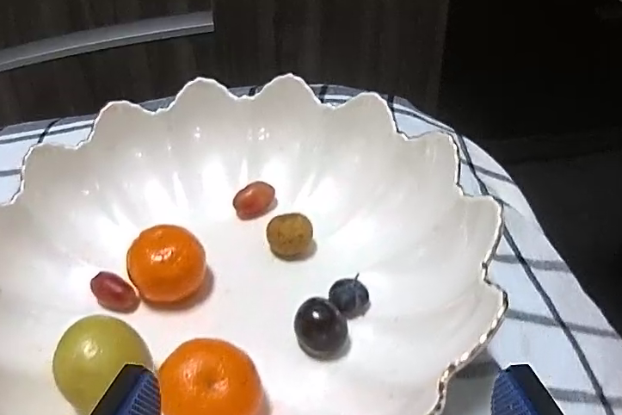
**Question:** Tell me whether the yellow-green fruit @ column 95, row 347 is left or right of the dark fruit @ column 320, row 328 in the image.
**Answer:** Left

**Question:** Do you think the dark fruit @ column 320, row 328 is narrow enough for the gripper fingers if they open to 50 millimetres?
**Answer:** Yes

